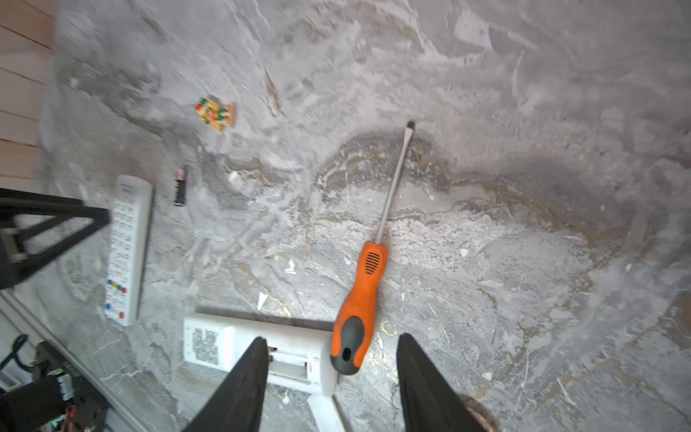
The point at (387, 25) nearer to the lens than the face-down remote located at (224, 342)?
Yes.
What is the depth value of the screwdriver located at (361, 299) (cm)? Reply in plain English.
Maybe 19 centimetres.
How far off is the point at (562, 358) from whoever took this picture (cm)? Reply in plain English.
Roughly 16 centimetres from the viewpoint.
